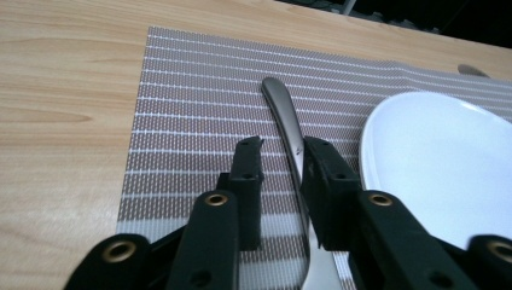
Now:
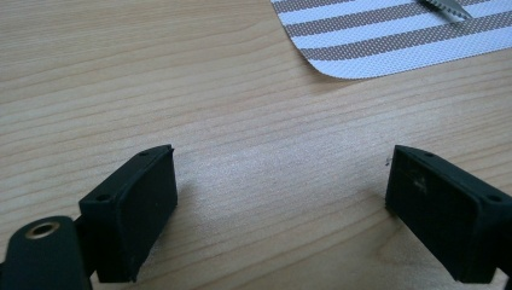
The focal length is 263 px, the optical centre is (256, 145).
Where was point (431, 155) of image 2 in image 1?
on the gripper
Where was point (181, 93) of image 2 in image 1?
out of view
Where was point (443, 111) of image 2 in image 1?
out of view
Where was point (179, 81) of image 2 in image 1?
out of view
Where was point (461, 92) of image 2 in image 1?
out of view
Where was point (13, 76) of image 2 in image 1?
out of view
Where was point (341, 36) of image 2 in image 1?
out of view
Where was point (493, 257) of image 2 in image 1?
on the gripper
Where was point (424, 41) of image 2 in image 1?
out of view
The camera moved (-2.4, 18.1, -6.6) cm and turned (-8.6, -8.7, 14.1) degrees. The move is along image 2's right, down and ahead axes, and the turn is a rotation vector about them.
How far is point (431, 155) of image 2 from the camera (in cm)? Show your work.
Match in image 1: it moves with the camera, so can't triangulate
Depth by eye ≈ 8.0 cm
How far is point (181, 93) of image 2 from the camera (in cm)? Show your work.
Match in image 1: out of view, so can't triangulate
Depth by eye ≈ 12.6 cm
